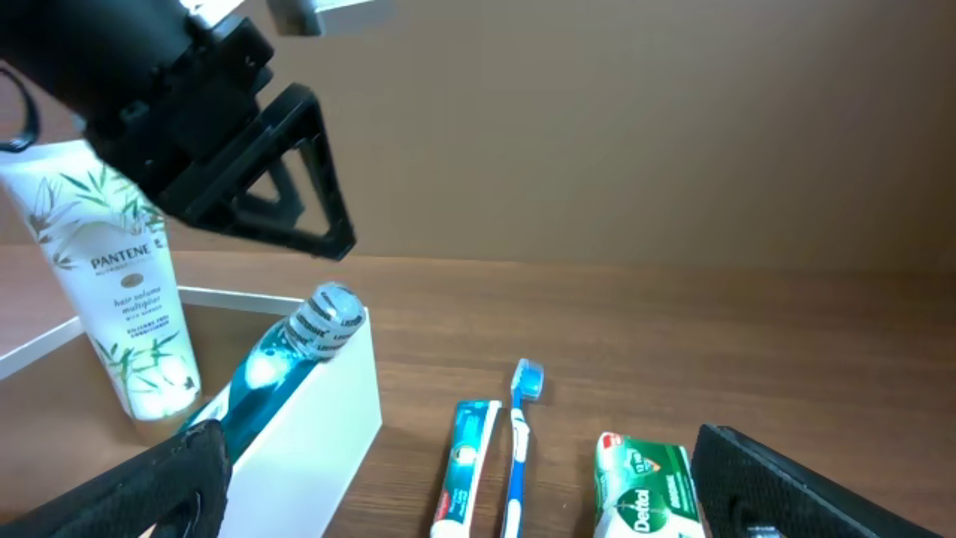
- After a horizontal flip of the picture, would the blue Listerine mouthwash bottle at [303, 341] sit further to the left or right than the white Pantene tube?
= left
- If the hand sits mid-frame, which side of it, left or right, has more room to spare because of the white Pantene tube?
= right
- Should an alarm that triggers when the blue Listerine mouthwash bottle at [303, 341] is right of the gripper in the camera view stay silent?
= yes
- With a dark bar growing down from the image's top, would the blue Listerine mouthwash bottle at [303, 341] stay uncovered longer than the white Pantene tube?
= yes
